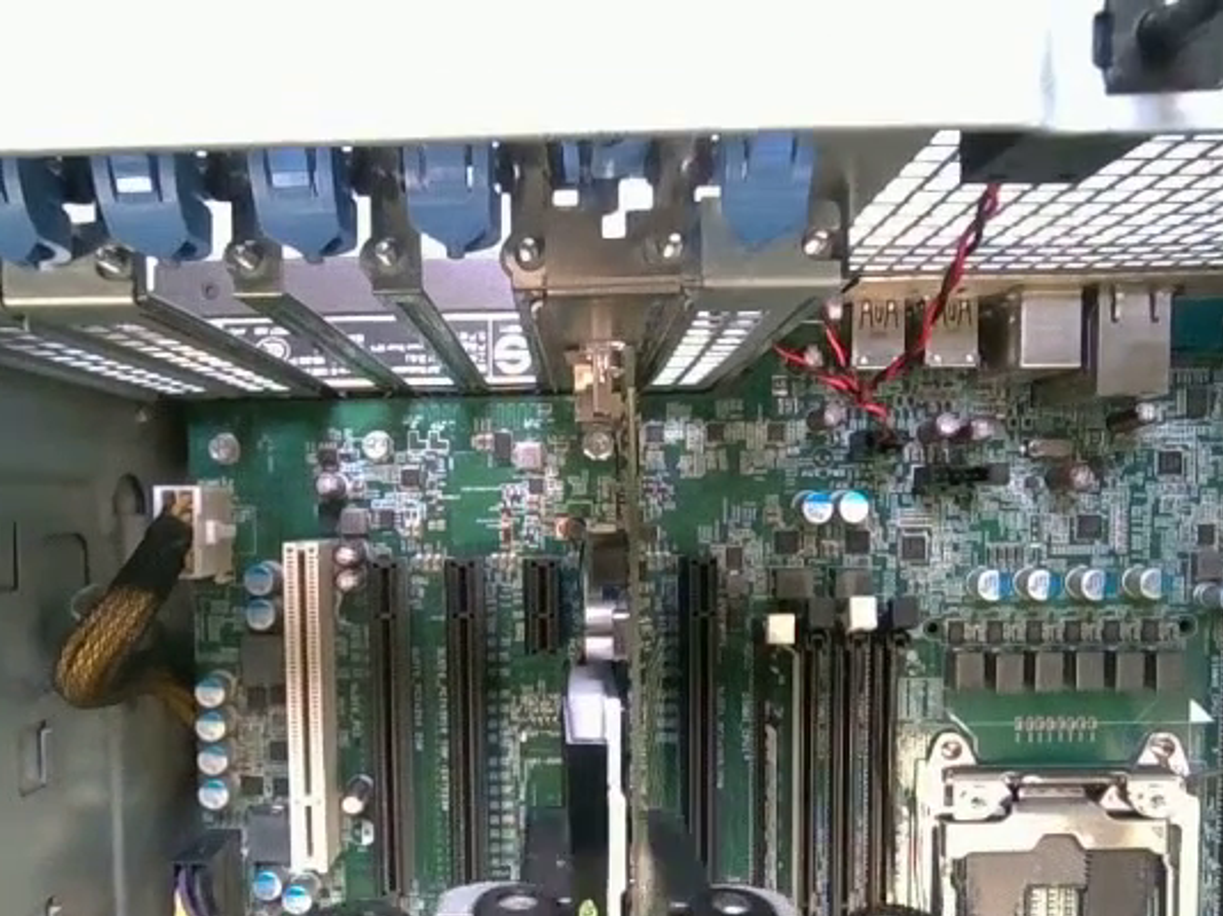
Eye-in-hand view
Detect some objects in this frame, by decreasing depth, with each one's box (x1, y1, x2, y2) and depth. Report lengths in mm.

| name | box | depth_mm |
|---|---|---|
| black memory slot | [863, 630, 900, 907] | 238 |
| black memory slot | [751, 630, 786, 889] | 237 |
| black expansion slot | [444, 559, 488, 884] | 237 |
| black expansion slot | [522, 559, 563, 655] | 236 |
| black expansion slot | [369, 561, 417, 895] | 236 |
| black memory slot | [678, 559, 719, 870] | 233 |
| white PCI slot | [282, 540, 339, 875] | 228 |
| red wire | [774, 183, 999, 428] | 228 |
| blue plastic clip | [557, 137, 650, 213] | 116 |
| blue plastic clip | [92, 153, 211, 261] | 115 |
| blue plastic clip | [234, 147, 357, 261] | 114 |
| blue plastic clip | [403, 142, 502, 259] | 113 |
| blue plastic clip | [717, 133, 815, 250] | 113 |

